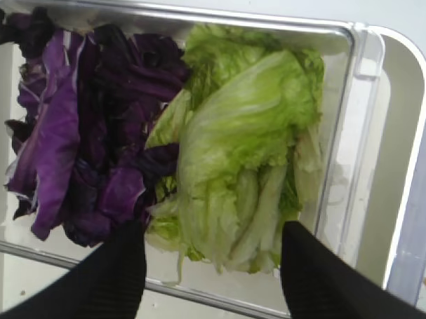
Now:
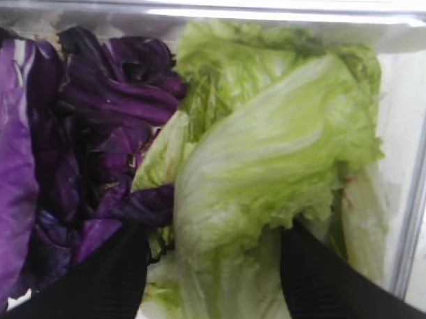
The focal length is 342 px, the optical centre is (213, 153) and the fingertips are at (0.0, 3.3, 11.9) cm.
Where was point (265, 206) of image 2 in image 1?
[242, 152]
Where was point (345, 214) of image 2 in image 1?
[295, 163]
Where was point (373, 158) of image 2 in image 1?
[313, 121]
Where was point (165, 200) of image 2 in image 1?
[171, 154]
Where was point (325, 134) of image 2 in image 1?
[282, 104]
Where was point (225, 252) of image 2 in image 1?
[213, 186]
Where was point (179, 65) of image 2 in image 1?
[186, 55]
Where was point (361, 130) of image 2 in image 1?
[306, 103]
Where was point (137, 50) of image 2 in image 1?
[154, 44]
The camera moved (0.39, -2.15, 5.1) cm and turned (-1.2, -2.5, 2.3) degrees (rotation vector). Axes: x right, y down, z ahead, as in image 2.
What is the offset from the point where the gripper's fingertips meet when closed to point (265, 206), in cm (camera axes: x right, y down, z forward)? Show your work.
In image 1: (242, 152)
Lens distortion: small
Corrected for the turn = (242, 152) rotated by (1.2, 2.5, -2.3) degrees = (257, 143)
Disparity in y = 143 - 206 = -63 px
Pixels from centre = 143 - 153 = -10 px
Depth = (focal length * move down - pixels from centre * move ahead) / disparity = (342 * (-2.15) - (-10) * 5.1) / (-63) = (-735.3 - (-51)) / (-63) = -684.3 / (-63) = 10.9 cm
Right of the camera = (x - centre x) * depth / focal length = (265 - 213) * 10.9 / 342 = 1.7 cm
Down from the camera = (y - centre y) * depth / focal length = (206 - 153) * 10.9 / 342 = 1.7 cm
Offset = (right, down, depth) - fingertips = (1.7, 1.7, 10.9) - (0.0, 3.3, 11.9) = (1.7, -1.6, -1.0) cm
Would the fingertips close on that exact spot? no
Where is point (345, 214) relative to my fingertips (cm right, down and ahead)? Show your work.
In image 1: (295, 163)
Lens distortion: small
Corrected for the turn = (295, 163) rotated by (1.2, 2.5, -2.3) degrees = (311, 152)
Disparity in y = 152 - 214 = -62 px
Pixels from centre = 152 - 153 = -1 px
Depth = (focal length * move down - pixels from centre * move ahead) / disparity = (342 * (-2.15) - (-1) * 5.1) / (-62) = (-735.3 - (-5.1)) / (-62) = -730.2 / (-62) = 11.8 cm
Right of the camera = (x - centre x) * depth / focal length = (345 - 213) * 11.8 / 342 = 4.6 cm
Down from the camera = (y - centre y) * depth / focal length = (214 - 153) * 11.8 / 342 = 2.1 cm
Offset = (right, down, depth) - fingertips = (4.6, 2.1, 11.8) - (0.0, 3.3, 11.9) = (4.6, -1.2, -0.1) cm
Would the fingertips close on that exact spot? maybe
